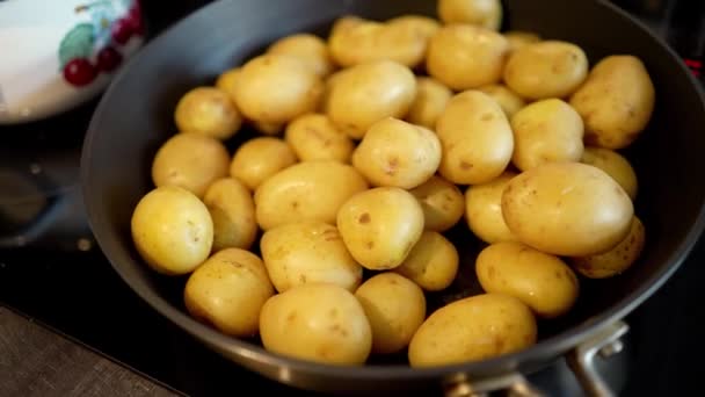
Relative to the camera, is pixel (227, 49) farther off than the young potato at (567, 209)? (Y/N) Y
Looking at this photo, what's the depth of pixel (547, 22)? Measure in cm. 62
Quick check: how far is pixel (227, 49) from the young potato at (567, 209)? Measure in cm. 25
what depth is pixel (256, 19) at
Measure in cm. 64
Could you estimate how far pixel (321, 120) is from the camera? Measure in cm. 58
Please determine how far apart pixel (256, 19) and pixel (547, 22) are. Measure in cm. 17
